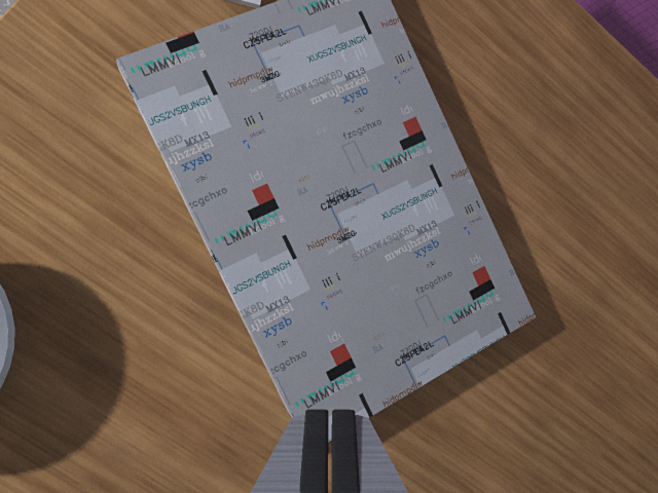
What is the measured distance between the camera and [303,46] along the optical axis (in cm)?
33.3

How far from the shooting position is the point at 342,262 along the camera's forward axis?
0.332 metres

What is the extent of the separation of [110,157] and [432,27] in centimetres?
22.5

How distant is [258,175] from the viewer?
0.322 m

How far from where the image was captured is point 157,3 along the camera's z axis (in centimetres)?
32.8

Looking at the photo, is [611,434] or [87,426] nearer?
[87,426]

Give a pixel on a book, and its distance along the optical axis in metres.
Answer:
(329, 198), 0.332 metres

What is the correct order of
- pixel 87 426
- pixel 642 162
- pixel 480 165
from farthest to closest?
pixel 642 162, pixel 480 165, pixel 87 426

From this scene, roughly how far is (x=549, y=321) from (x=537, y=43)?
19.7cm

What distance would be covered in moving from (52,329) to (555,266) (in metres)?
0.322

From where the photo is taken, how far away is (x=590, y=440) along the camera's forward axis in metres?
0.387

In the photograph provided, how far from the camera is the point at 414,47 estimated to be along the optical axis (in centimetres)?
36.9

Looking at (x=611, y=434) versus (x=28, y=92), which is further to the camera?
(x=611, y=434)

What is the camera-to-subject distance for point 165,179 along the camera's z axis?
0.323m

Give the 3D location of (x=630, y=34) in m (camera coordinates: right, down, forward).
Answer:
(0.404, -0.284, 0.743)

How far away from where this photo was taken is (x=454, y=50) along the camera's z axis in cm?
37.7

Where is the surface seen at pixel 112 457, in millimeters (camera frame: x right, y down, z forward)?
(-120, 117, 308)

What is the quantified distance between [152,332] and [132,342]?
12 mm
